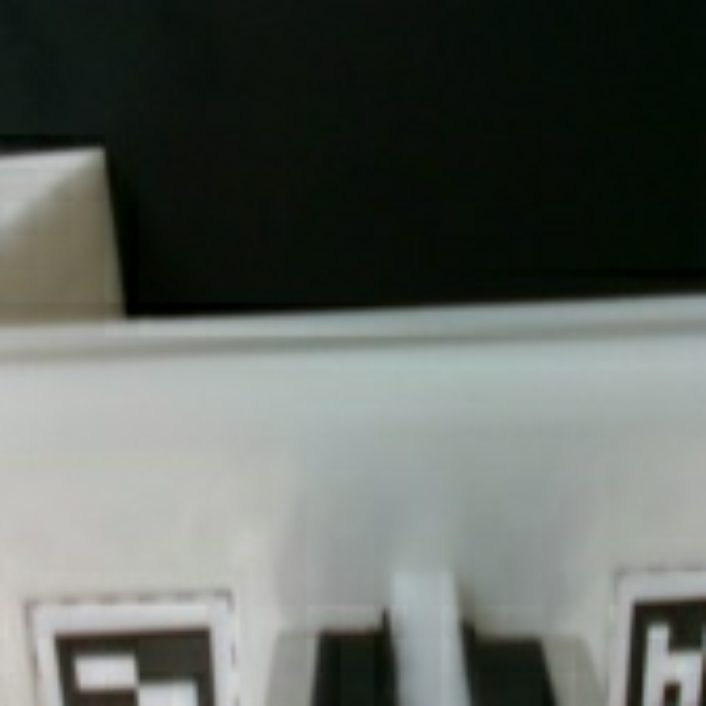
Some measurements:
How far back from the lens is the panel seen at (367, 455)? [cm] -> The panel seen at (367, 455) is at a depth of 10.5 centimeters.
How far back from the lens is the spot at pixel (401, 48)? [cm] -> The spot at pixel (401, 48) is at a depth of 12.0 centimeters.
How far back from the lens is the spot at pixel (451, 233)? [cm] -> The spot at pixel (451, 233) is at a depth of 12.5 centimeters.
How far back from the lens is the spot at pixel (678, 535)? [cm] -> The spot at pixel (678, 535) is at a depth of 10.7 centimeters.
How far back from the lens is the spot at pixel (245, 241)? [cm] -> The spot at pixel (245, 241) is at a depth of 13.1 centimeters.
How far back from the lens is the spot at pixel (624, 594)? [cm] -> The spot at pixel (624, 594) is at a depth of 10.9 centimeters.
